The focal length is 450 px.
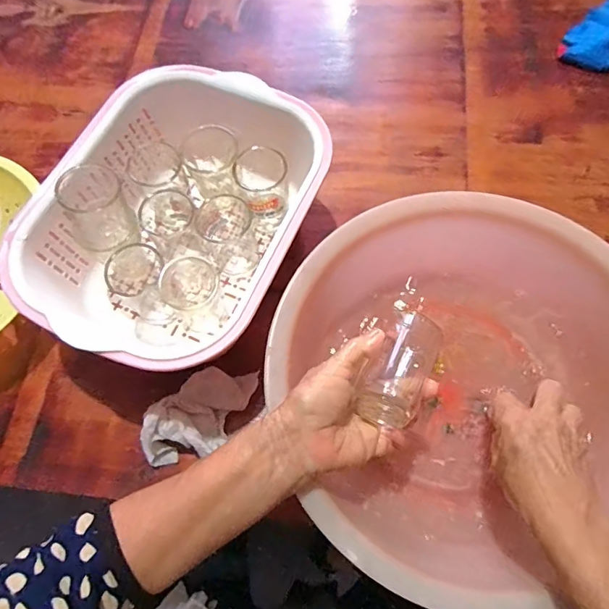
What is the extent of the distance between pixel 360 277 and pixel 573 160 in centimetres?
32.9

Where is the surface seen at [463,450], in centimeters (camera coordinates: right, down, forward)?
(15.1, 13.9, 42.3)

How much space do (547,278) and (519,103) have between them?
290 mm

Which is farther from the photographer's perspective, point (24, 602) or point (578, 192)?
point (578, 192)

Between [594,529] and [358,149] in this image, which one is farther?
[358,149]

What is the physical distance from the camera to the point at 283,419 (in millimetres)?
305

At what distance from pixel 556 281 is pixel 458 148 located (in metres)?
0.223

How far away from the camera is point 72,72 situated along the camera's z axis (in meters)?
0.628

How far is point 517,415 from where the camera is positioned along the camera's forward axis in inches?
13.48

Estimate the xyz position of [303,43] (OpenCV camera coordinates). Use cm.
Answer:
(-0.1, -36.6, 63.5)

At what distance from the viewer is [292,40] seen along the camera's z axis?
0.639 m

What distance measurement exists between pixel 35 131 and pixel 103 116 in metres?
0.212

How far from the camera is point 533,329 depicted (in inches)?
18.29

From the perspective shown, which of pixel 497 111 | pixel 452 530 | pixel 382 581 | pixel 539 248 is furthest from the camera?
pixel 497 111

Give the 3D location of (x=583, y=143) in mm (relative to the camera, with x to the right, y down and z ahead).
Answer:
(353, -204, 573)

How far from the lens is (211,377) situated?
0.443m

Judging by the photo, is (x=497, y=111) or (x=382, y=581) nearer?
(x=382, y=581)

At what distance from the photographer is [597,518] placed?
280 millimetres

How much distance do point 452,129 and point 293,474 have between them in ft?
1.567

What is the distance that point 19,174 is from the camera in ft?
1.695

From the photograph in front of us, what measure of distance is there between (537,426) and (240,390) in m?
0.266

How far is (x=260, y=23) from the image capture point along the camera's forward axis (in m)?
0.657

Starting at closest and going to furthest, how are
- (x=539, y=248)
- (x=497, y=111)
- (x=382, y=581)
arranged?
(x=382, y=581), (x=539, y=248), (x=497, y=111)
